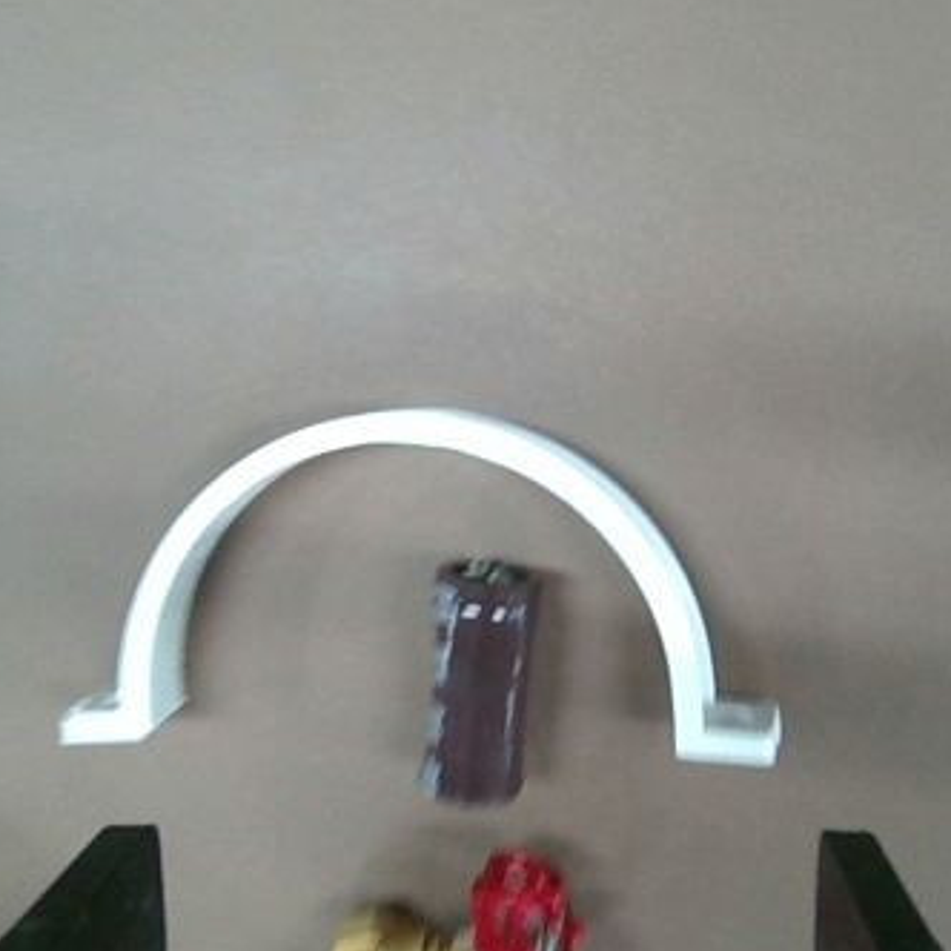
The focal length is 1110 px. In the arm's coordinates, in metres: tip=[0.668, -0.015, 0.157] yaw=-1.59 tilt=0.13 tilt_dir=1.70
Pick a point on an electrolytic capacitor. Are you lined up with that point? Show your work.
Electrolytic capacitor: at (482, 683)
Spot straight below the gripper: (593, 633)
Gap right in the image ≈ -0.027 m
Gap up in the image ≈ -0.008 m
Image right, in the arm's axes = (cos(yaw), sin(yaw)) = (cos(-1.59), sin(-1.59)) = (-0.019, -1.000)
Image up, in the arm's axes = (-sin(yaw), cos(yaw)) = (1.000, -0.019)
Move = gap right × image right + gap up × image up = -0.027 × (-0.019, -1.000) + (-0.008) × (1.000, -0.019) = (-0.007, 0.027) m
Goal = tip + move = (0.668, -0.015) + (-0.007, 0.027) = (0.661, 0.012) m
Length of the move = √((-0.007)² + 0.027²) = 0.028 m
Lined up (within 0.02 m)? 0.028 ≥ 0.02, so no
